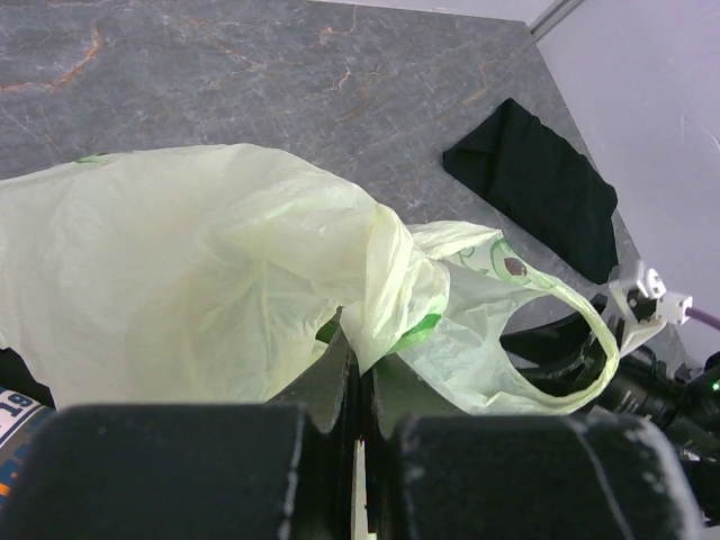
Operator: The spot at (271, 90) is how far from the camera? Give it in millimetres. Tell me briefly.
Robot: The camera is 494 millimetres from the spot at (271, 90).
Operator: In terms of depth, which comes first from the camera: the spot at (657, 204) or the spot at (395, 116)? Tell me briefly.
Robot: Pretty sure it's the spot at (395, 116).
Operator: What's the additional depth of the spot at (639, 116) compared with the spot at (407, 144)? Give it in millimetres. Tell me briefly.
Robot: 194 millimetres, approximately.
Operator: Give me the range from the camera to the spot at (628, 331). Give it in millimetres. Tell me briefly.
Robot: 354 millimetres or so.
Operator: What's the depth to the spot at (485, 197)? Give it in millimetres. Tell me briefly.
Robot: The camera is 620 millimetres from the spot at (485, 197).
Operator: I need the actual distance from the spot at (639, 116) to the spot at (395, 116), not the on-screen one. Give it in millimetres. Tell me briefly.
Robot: 491 millimetres or so.
